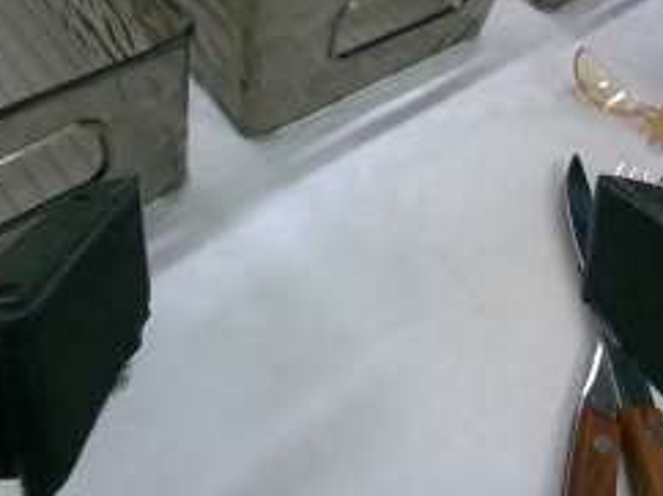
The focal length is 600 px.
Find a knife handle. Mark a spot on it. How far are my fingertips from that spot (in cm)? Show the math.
Where the fingertips would meet: at (374, 201), depth ≈ 11.2 cm
Knife handle: at (593, 469), depth ≈ 18.0 cm
Ahead = object depth − fingertip depth = 18.0 − 11.2 = 6.8 cm
Right of the fingertips ≈ 7.3 cm
Down from the fingertips ≈ 8.6 cm
Distance = √(ahead² + right² + down²) = √(6.8² + 7.3² + 8.6²) = 13.2 cm
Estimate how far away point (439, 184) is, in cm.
24.8
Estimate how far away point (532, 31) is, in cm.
32.3
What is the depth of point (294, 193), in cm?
23.5
